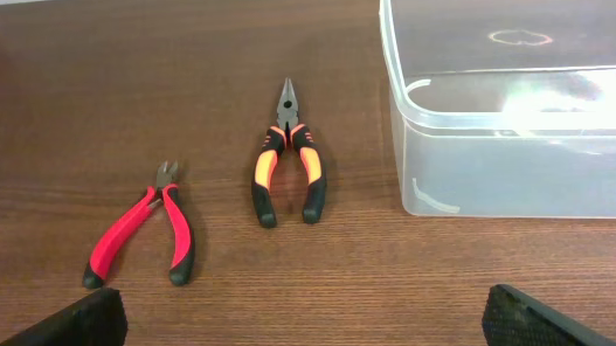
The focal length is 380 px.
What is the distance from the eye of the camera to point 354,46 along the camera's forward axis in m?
0.408

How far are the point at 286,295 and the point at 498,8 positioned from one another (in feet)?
0.902

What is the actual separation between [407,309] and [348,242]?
55 mm

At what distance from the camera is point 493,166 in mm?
206

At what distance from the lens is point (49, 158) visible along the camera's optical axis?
0.338 meters

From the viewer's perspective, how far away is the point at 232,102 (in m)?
0.366

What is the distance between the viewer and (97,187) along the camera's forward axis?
0.308m

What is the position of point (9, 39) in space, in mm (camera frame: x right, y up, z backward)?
(-408, 183, -513)

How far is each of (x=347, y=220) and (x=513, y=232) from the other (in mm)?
107

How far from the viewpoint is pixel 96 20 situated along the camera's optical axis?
524 mm

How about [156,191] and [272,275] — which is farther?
[156,191]

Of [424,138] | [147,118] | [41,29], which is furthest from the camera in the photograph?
[41,29]

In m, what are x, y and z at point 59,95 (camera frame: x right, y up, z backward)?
(-0.269, 0.084, -0.406)

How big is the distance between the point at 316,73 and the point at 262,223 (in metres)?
0.187

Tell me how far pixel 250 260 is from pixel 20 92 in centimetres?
36.1

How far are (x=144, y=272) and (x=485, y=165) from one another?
0.727ft

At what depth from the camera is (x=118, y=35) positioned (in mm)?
486

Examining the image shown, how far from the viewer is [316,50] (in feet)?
1.348

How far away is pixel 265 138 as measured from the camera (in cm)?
32.5

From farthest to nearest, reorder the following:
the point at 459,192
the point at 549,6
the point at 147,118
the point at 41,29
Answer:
the point at 41,29 → the point at 147,118 → the point at 549,6 → the point at 459,192

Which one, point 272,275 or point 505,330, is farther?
point 272,275

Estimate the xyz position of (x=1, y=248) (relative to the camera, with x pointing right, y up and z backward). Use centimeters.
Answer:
(-22.6, -5.6, -27.7)

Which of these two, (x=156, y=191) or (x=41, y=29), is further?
(x=41, y=29)
